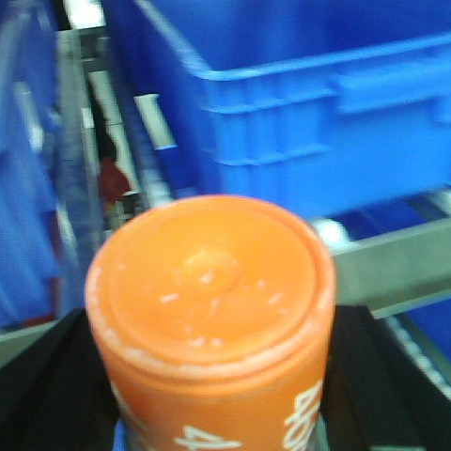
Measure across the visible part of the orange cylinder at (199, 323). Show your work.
Actual span ≈ 4.4 cm
Endpoints: (89, 323), (333, 323)
Span in pixels = 333 - 89 = 244 px
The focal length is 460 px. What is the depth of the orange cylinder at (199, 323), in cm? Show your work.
Distance = focal length × actual span / span in pixels = 460 × 4.4 / 244 = 8.3 cm
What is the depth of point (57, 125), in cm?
60.4
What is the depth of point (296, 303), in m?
0.083
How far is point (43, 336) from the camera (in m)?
0.092
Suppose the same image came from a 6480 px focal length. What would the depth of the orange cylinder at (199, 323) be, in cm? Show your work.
Distance = focal length × actual span / span in pixels = 6480 × 4.4 / 244 = 116.9 cm
